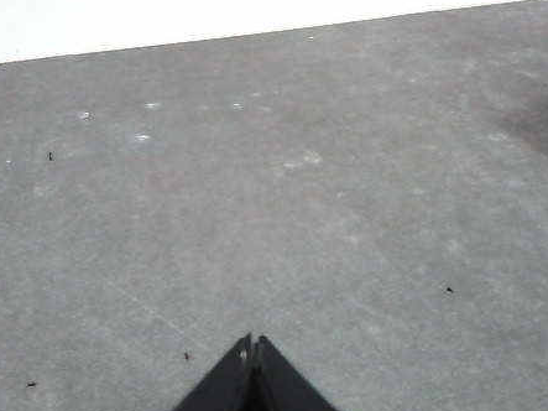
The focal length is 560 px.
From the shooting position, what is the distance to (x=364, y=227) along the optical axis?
365 millimetres

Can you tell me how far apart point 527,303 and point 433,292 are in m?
0.05

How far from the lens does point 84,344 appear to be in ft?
0.92

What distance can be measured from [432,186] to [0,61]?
0.55 m

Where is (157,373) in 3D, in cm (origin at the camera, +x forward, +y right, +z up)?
(26.2, -5.6, -8.0)

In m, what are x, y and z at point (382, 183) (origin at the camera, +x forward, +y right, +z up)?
(0.412, 0.079, 0.015)

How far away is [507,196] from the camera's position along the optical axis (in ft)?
1.29

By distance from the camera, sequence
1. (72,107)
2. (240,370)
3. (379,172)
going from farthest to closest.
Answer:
1. (72,107)
2. (379,172)
3. (240,370)

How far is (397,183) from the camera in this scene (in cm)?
41.1

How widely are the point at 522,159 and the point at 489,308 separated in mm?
183

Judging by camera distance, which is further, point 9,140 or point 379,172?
point 9,140

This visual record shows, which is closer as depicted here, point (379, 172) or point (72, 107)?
point (379, 172)

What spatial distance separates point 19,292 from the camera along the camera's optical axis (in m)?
0.32

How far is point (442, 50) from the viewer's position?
0.67m

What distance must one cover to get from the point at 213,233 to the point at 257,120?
7.16 inches

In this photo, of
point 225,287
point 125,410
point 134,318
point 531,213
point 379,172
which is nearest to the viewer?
point 125,410

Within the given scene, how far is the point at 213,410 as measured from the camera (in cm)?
9.2

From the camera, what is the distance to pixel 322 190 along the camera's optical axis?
16.01 inches

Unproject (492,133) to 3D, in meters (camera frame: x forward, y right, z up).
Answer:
(0.479, 0.181, 0.059)

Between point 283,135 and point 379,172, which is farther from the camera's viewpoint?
point 283,135

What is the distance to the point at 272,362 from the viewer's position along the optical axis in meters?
0.11

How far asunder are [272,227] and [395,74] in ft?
1.02

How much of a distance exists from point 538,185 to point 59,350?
13.08 inches
